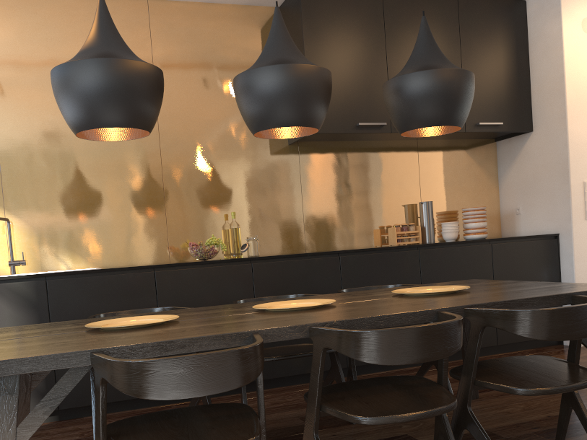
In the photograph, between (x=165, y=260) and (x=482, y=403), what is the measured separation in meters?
2.45

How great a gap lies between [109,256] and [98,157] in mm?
699

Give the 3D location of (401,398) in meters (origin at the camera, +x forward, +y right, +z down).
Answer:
(2.11, 0.36, 0.60)

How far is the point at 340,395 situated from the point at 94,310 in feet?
6.99

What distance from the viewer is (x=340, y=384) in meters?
2.33

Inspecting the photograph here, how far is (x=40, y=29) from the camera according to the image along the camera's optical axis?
451 centimetres

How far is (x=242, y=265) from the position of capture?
4.15 meters

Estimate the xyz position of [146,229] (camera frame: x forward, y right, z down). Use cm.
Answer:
(465, -106, 7)

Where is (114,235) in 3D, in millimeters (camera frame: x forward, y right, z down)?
(4570, -1275, 113)

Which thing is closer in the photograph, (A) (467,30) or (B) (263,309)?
(B) (263,309)

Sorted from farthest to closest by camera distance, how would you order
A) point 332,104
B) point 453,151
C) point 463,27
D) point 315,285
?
point 453,151, point 463,27, point 332,104, point 315,285

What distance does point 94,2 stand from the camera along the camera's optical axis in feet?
15.2

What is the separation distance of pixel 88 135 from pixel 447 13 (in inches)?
135

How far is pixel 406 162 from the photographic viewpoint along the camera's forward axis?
5410 mm

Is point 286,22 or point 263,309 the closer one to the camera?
point 263,309

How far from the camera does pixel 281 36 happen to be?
2.68 meters

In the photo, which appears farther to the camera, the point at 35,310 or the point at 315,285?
the point at 315,285

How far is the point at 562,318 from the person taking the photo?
2.09 meters

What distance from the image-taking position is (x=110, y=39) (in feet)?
7.95

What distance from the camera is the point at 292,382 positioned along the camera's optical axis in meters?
4.25

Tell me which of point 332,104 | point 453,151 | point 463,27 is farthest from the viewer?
point 453,151

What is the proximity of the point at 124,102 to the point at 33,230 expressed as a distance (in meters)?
2.43

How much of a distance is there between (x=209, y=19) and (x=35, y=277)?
7.68 ft
